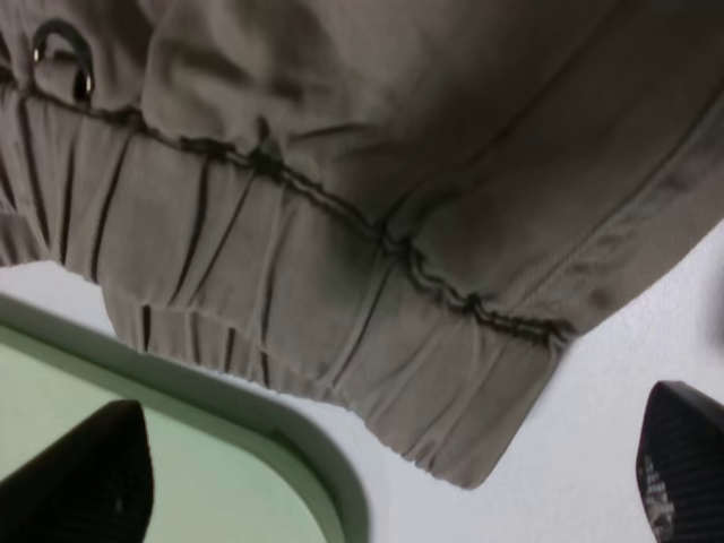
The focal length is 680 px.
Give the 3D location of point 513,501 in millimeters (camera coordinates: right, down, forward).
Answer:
(37, 58, 177)

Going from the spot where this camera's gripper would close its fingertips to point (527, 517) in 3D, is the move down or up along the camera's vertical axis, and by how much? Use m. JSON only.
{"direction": "down", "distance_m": 0.032}

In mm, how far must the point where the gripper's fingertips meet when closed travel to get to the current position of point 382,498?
85

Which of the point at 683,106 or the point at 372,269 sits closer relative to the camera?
the point at 683,106

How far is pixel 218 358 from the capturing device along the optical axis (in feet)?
0.584

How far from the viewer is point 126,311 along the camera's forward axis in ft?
0.582

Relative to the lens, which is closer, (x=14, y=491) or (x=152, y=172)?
(x=14, y=491)

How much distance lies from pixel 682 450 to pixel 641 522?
0.207ft

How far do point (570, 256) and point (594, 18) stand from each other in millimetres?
40

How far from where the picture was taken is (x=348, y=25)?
14.3cm

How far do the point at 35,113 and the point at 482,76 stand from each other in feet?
0.340

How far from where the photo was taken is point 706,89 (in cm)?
10.5

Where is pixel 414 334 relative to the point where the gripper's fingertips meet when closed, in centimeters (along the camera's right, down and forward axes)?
(0.6, -1.8, 1.6)

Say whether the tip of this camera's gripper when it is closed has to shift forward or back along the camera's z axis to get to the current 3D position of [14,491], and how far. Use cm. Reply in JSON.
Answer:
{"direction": "back", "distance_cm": 3.2}

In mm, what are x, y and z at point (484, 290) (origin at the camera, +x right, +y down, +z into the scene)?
(22, 3, 130)

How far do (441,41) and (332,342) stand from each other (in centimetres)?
6.7

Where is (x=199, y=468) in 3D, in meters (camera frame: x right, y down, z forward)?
(-0.057, 0.065, 0.233)

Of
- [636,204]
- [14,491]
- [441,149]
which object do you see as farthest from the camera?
[441,149]

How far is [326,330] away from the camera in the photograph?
15.2 centimetres

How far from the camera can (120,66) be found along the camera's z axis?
15.1cm

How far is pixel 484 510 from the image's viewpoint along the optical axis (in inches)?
7.22

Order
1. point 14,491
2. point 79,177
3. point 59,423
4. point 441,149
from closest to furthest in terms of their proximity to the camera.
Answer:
point 14,491, point 441,149, point 79,177, point 59,423

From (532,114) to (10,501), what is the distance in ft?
0.337

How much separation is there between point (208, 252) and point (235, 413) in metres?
0.077

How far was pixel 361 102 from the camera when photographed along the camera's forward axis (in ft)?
0.477

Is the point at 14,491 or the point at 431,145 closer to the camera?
the point at 14,491

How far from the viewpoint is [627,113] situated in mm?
113
